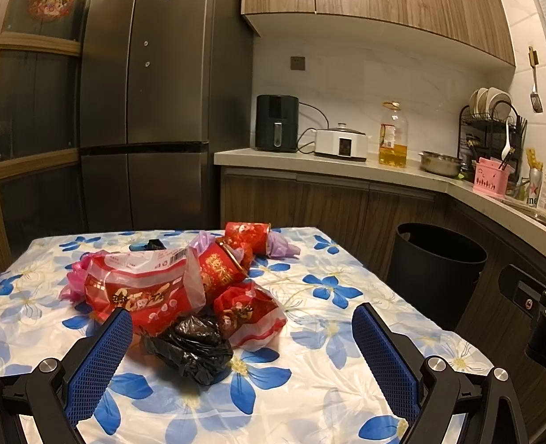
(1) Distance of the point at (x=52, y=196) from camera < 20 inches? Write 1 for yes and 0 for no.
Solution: 0
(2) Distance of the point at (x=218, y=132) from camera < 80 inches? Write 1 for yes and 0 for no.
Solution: 1
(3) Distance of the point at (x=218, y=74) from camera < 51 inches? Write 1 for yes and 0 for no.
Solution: 1
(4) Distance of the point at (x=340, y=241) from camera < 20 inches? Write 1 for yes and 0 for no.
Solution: 0
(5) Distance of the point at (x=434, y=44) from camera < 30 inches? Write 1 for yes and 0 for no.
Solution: 0
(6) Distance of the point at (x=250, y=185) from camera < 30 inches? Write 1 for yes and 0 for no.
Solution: 0
